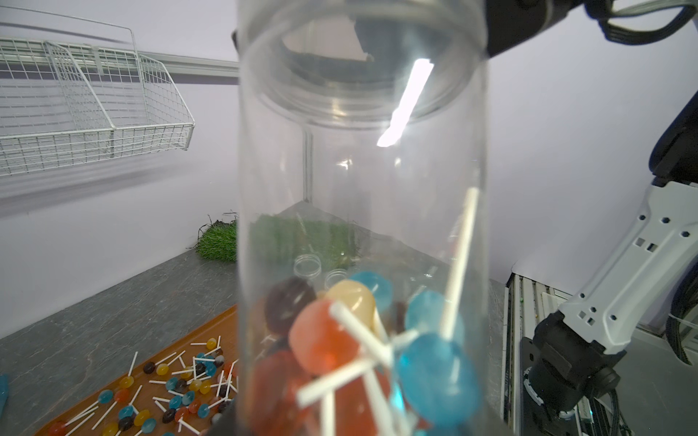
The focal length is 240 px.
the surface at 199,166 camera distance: 0.60 metres
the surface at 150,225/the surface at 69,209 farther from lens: the surface at 150,225
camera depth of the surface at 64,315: 0.42 metres
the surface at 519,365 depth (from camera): 0.43 metres
